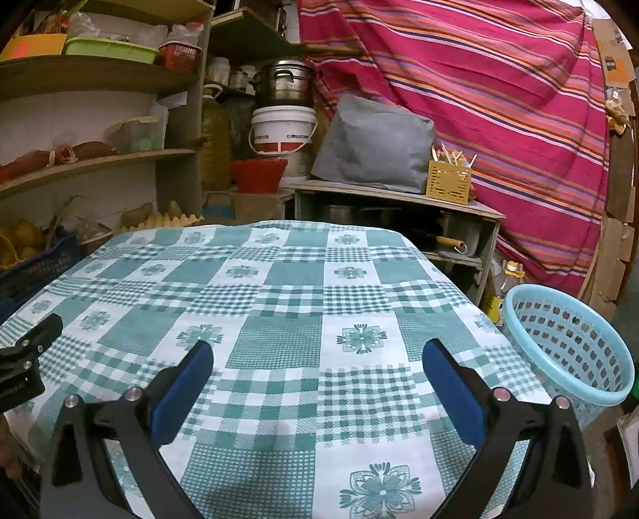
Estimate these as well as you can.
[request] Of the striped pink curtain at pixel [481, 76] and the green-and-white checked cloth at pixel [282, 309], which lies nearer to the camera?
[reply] I'd say the green-and-white checked cloth.
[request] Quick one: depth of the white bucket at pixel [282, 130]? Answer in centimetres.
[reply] Looks like 98.6 cm.
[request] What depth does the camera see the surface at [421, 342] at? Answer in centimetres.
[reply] Roughly 22.7 cm from the viewpoint.
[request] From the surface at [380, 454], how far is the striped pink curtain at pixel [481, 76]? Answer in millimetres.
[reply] approx 1423 mm
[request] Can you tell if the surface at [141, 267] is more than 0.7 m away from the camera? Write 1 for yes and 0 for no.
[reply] 0
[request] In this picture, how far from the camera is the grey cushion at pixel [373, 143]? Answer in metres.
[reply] It's 0.849 m away.
